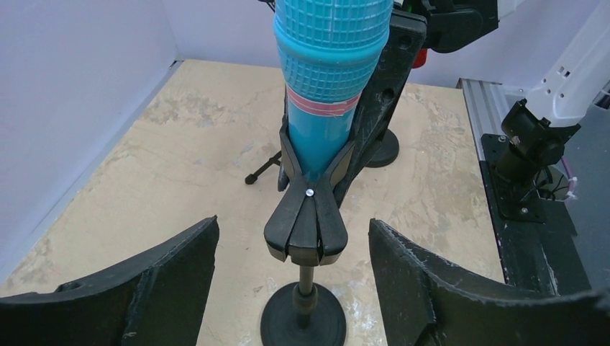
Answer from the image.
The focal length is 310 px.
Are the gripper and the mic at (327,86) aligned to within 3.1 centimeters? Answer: No.
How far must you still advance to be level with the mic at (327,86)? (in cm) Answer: 4.2 centimeters.
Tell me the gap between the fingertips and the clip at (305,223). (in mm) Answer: 8 millimeters.
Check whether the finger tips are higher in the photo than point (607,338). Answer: Yes.
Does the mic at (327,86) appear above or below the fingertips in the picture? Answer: Above.
